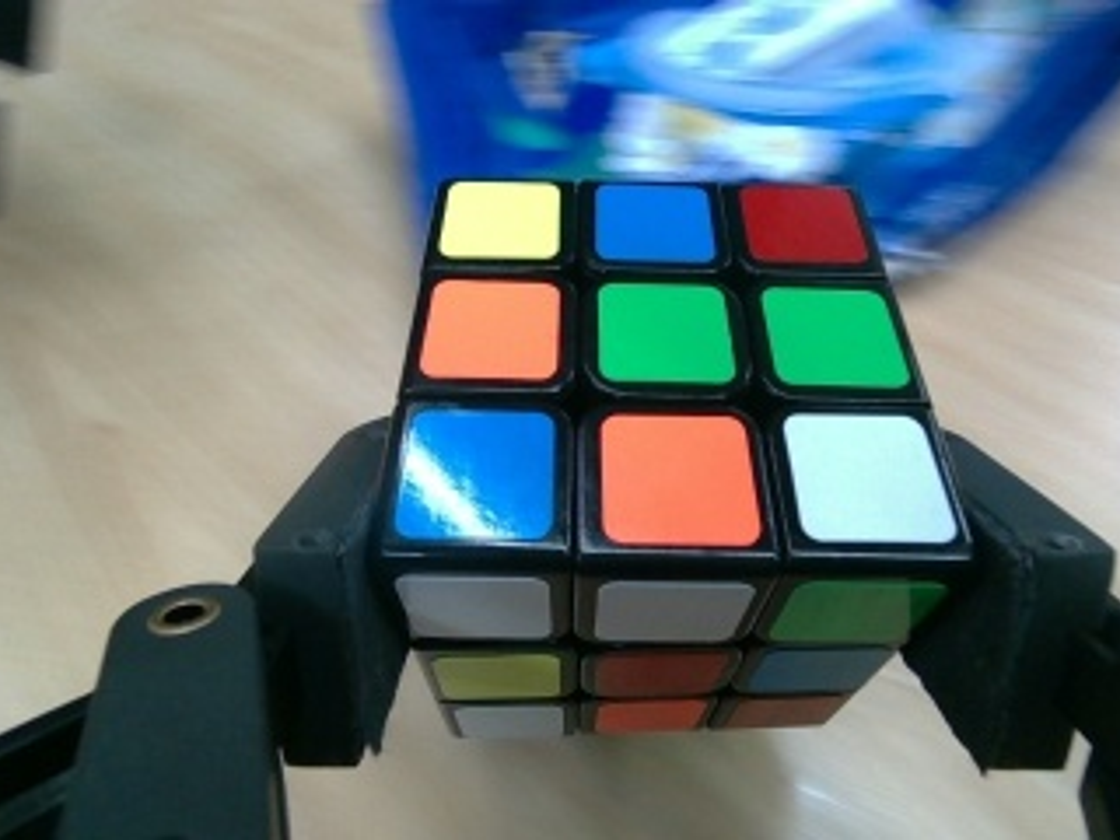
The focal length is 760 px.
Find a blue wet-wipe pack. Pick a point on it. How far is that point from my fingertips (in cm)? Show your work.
Where the fingertips would meet: at (642, 464), depth ≈ 11.2 cm
Blue wet-wipe pack: at (922, 99), depth ≈ 19.3 cm
Forward = object depth - fingertip depth = 19.3 - 11.2 = 8.1 cm
Right of the fingertips ≈ 7.8 cm
Down from the fingertips ≈ -8.8 cm
Straight-line distance = √(forward² + right² + down²) = √(8.1² + 7.8² + (-8.8)²) = 14.3 cm
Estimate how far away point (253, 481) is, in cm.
16.8
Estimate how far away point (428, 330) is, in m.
0.074
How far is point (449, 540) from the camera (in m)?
0.063
